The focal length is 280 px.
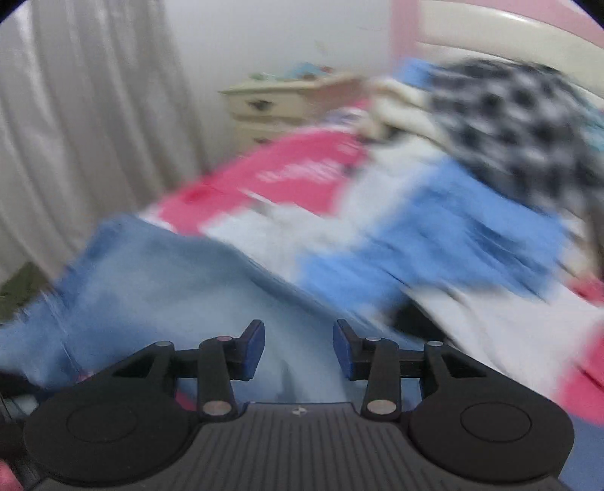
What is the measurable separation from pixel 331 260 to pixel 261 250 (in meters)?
0.09

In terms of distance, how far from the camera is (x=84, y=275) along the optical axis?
0.30 m

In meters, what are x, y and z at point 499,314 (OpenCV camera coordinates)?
(0.186, 0.056, 0.208)

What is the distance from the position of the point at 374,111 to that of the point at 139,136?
0.99 meters

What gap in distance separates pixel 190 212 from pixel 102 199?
0.92m

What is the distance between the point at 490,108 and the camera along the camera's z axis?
272 millimetres

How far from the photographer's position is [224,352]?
0.09 metres

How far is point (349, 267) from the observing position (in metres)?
0.27

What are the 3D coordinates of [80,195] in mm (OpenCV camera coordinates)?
(-937, -249, 904)

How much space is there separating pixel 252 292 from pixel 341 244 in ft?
0.35

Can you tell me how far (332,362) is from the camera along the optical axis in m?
0.21

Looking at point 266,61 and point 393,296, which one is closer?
point 393,296

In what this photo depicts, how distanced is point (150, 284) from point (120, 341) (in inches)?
2.89

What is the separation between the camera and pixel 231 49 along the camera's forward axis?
3.688 ft

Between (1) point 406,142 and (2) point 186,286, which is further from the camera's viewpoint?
(1) point 406,142

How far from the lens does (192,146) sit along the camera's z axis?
1210mm

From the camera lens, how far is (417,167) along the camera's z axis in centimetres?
30.6

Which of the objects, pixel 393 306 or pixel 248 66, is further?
pixel 248 66

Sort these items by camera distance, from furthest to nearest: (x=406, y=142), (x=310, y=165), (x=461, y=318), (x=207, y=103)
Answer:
(x=207, y=103) → (x=310, y=165) → (x=406, y=142) → (x=461, y=318)

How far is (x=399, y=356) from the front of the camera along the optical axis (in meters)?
0.08

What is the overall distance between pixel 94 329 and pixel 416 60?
0.65 meters

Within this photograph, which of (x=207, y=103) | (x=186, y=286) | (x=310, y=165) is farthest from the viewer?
(x=207, y=103)

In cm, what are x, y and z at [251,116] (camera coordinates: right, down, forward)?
(-21.8, -62.8, 115.6)
